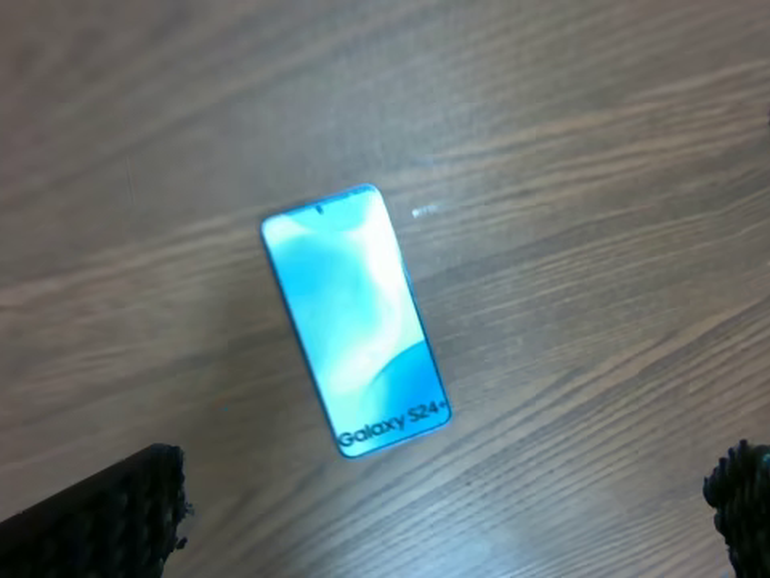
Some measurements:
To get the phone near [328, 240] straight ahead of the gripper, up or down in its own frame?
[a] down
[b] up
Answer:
[a]
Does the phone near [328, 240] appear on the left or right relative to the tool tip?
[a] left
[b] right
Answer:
[a]
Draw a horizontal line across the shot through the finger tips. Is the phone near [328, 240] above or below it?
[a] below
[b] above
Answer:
[b]
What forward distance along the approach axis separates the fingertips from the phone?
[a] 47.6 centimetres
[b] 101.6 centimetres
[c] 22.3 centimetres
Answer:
[c]
